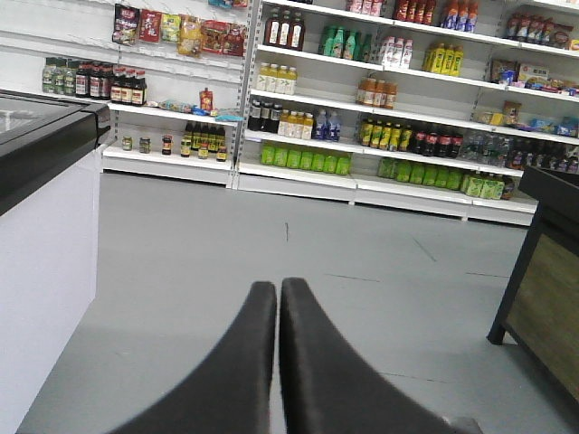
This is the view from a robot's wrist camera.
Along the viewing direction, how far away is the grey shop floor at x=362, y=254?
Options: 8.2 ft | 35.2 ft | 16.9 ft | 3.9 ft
8.2 ft
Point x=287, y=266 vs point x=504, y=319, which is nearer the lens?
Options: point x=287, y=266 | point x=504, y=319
point x=504, y=319
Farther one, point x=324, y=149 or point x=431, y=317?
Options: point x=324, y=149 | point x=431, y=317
point x=324, y=149
